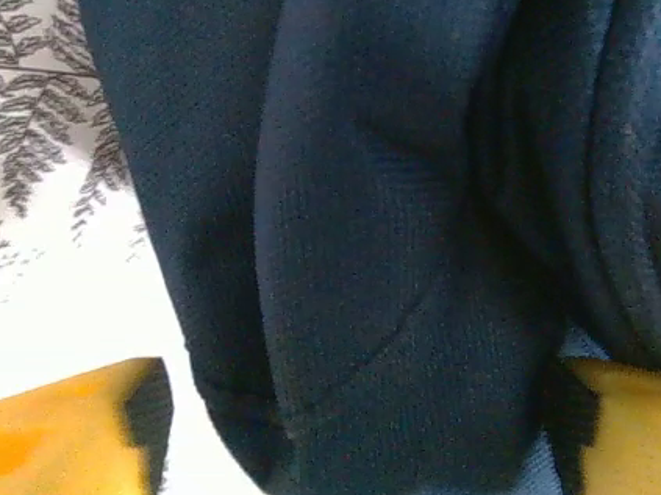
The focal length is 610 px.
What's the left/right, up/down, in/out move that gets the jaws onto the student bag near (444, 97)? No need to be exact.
1 centimeter right, 5 centimeters up, 0 centimeters back
